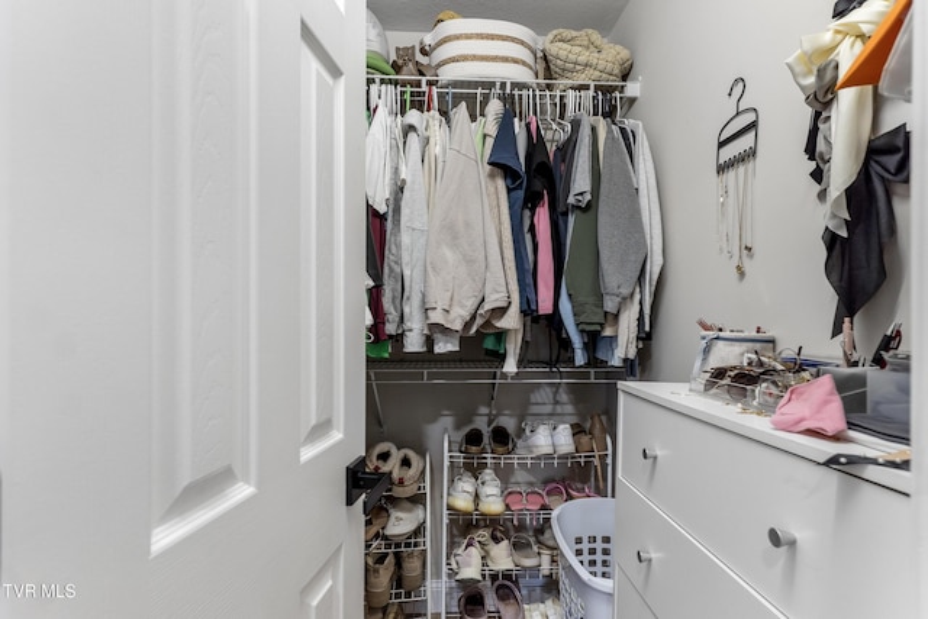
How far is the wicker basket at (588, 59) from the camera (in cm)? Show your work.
Edge pixels: (544, 55), (632, 55)
Real size parallel to the image plane ≈ 32.5 cm
Size in pixels = 632 - 544 = 88 px
Focal length ≈ 450 px
Depth = focal length · real size / size in pixels = 450 · 32.5 / 88 = 166.2 cm
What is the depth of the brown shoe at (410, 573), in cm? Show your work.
Edge pixels: (412, 549), (412, 591)
Real size parallel to the image plane ≈ 15.4 cm
Size in pixels = 591 - 549 = 42 px
Depth = focal length · real size / size in pixels = 450 · 15.4 / 42 = 165.0 cm
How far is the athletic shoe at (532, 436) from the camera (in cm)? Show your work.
Edge pixels: (515, 447), (553, 446)
Real size parallel to the image plane ≈ 14.9 cm
Size in pixels = √((553 - 515)² + (447 - 446)²) = 38 px
Depth = focal length · real size / size in pixels = 450 · 14.9 / 38 = 176.4 cm
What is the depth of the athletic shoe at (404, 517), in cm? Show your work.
Edge pixels: (387, 519), (424, 519)
Real size parallel to the image plane ≈ 14.0 cm
Size in pixels = 424 - 387 = 37 px
Depth = focal length · real size / size in pixels = 450 · 14.0 / 37 = 170.3 cm
